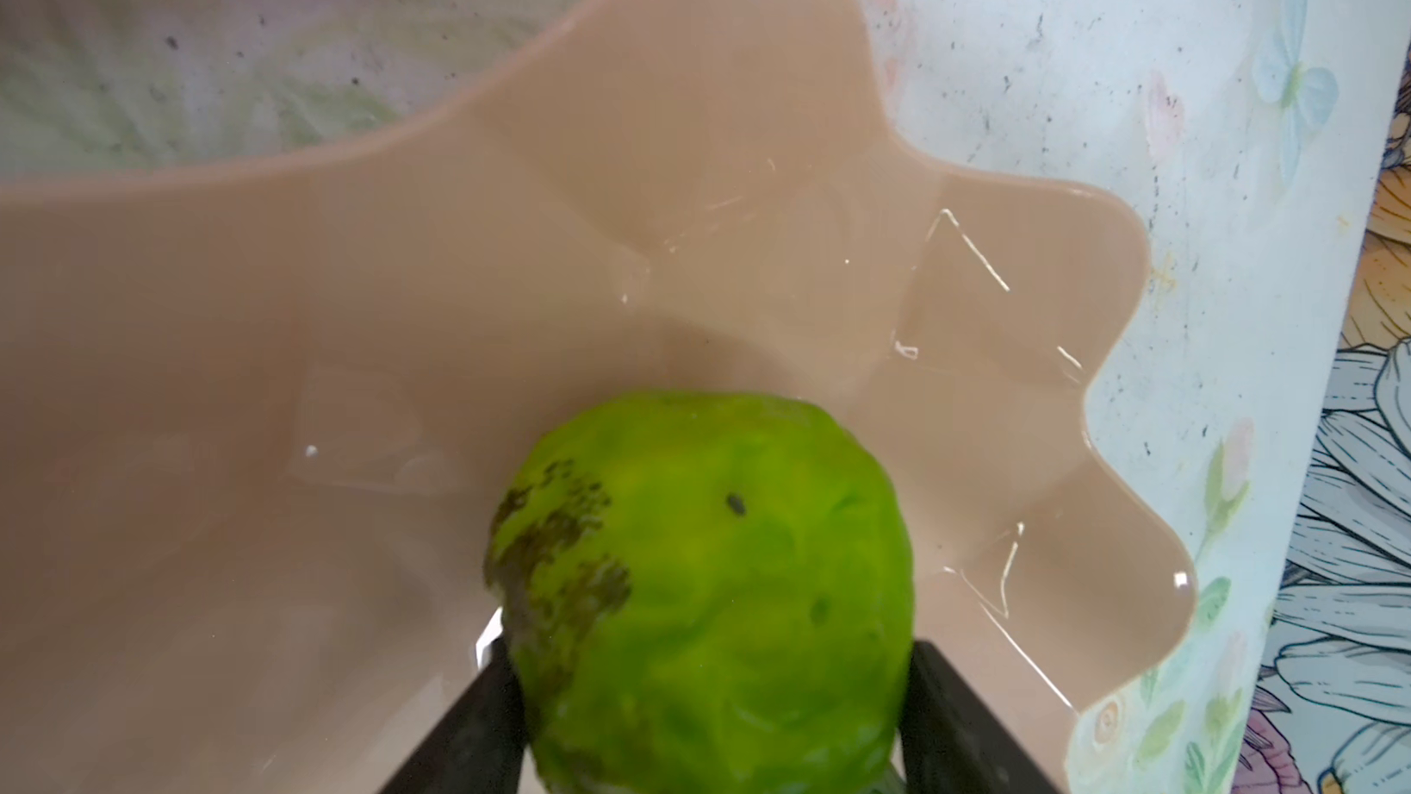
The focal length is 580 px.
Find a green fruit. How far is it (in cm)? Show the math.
Pixel: (700, 556)
Edges: (503, 611), (912, 611)
Apparent span = 912 - 503 = 409 px
Real span ≈ 5.7 cm
Depth = focal length * real span / apparent span = 580 * 5.7 / 409 = 8.1 cm
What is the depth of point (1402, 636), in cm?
39.1
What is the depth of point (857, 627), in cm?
7.8
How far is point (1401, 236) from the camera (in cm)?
43.4
